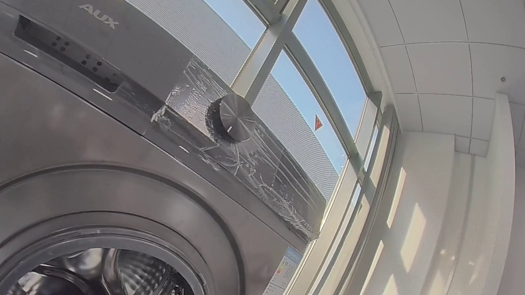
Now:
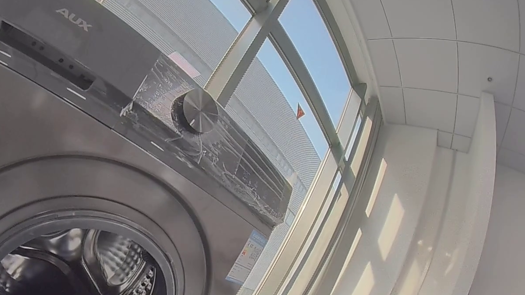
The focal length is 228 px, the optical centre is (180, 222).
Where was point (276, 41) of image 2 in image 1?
[291, 52]
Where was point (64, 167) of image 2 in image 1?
[88, 178]
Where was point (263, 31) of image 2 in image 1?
[278, 43]
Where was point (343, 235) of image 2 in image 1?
[365, 248]
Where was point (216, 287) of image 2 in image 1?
out of view
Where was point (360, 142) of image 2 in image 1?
[378, 152]
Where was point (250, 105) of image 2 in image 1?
[266, 120]
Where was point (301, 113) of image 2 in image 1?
[318, 125]
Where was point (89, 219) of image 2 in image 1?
[115, 237]
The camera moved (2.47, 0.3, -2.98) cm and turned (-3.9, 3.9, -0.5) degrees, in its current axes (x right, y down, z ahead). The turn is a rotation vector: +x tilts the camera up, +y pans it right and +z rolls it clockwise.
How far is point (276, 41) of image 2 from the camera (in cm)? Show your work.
Match in image 1: (291, 52)
Lens distortion: too large to triangulate
Depth by eye: about 117.7 cm
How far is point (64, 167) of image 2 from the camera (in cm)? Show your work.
Match in image 1: (88, 178)
Lens distortion: too large to triangulate
Depth by eye: about 23.9 cm
